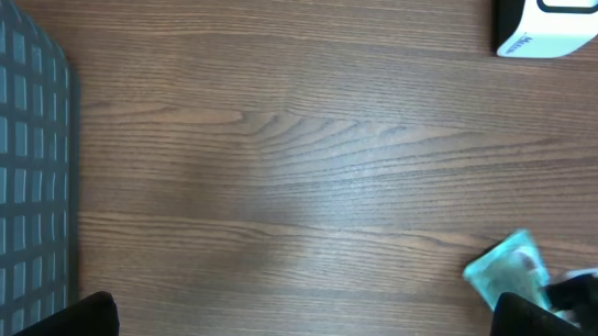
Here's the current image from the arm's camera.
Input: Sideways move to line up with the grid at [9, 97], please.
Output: 8.4in to the left
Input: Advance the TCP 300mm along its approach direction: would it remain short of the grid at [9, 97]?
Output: No
